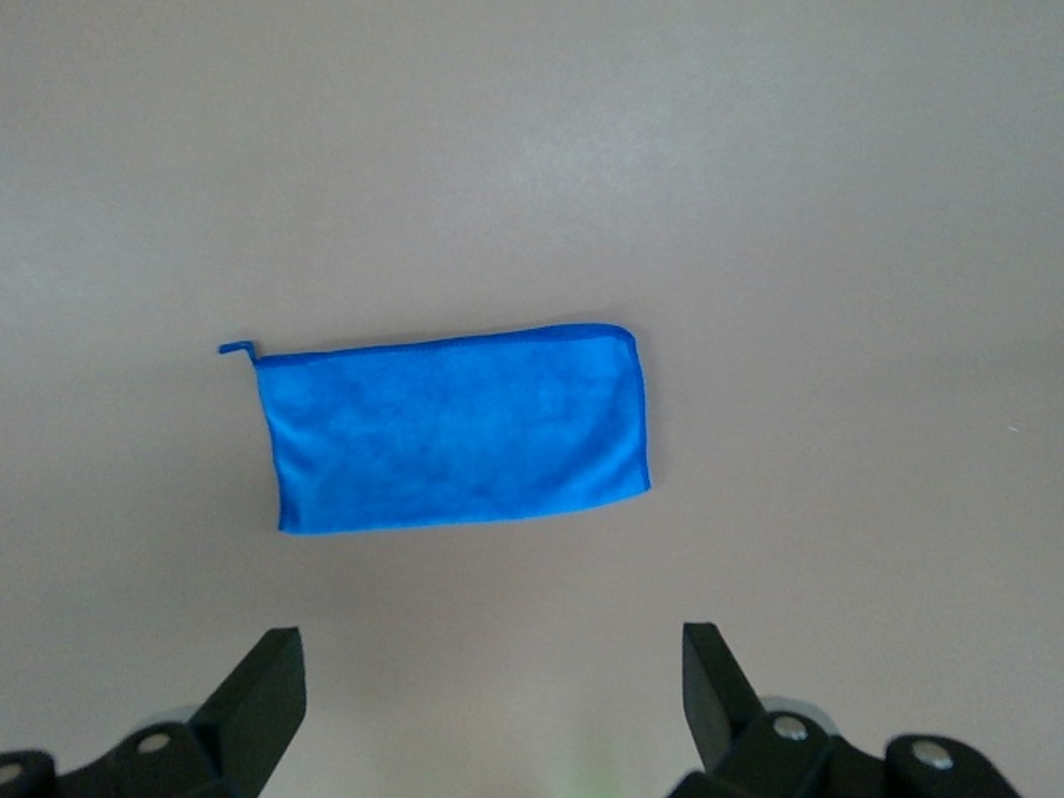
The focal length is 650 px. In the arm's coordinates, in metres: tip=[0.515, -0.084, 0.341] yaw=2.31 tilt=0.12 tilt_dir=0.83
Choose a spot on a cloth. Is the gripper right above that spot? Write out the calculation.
Cloth: at (507, 424)
Spot straight below the gripper: (512, 376)
Error right in the picture ≈ -0.005 m
Error up in the picture ≈ -0.038 m
Picture right, in the arm's axes = (cos(yaw), sin(yaw)) = (cos(2.31), sin(2.31)) = (-0.674, 0.739)
Picture up, in the arm's axes = (-sin(yaw), cos(yaw)) = (-0.739, -0.674)
Move = error right × picture right + error up × picture up = -0.005 × (-0.674, 0.739) + (-0.038) × (-0.739, -0.674) = (0.031, 0.022) m
Target = tip + move = (0.515, -0.084) + (0.031, 0.022) = (0.546, -0.062) m
Length of the move = √(0.031² + 0.022²) = 0.038 m
Lined up (within 0.02 m)? 0.038 ≥ 0.02, so no
